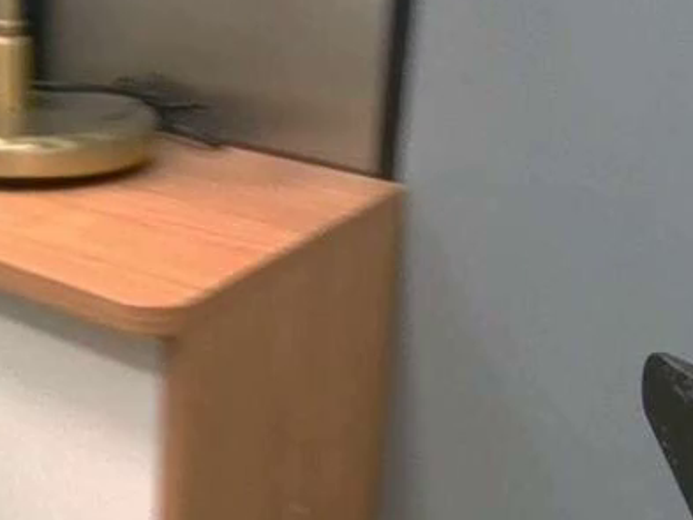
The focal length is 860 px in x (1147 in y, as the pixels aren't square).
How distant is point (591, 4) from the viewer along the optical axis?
0.602 meters

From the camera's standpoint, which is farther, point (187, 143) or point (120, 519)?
point (187, 143)

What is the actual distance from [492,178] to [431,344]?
10.8 centimetres

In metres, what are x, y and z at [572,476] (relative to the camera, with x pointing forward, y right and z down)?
(0.654, 0.166, 0.122)

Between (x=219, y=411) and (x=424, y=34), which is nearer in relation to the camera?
(x=219, y=411)

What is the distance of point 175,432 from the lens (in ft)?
1.405

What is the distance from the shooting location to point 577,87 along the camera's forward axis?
61.3 cm

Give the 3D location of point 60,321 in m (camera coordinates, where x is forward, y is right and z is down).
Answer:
(0.440, -0.152, 0.024)

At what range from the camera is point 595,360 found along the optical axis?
0.635 metres

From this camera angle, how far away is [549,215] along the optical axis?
633 mm

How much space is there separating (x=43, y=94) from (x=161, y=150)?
0.095 meters

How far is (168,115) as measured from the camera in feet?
2.401

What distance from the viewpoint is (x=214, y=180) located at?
61.4 centimetres

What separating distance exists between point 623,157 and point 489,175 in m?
0.090

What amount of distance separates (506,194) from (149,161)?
263mm

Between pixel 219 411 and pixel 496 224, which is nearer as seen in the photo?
pixel 219 411

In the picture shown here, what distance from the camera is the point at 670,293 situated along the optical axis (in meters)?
0.609

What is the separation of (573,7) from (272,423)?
290 millimetres

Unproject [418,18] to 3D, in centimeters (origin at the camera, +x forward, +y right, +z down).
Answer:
(64.7, 4.9, -12.9)

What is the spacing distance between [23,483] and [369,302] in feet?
0.895

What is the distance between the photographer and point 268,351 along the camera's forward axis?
507mm
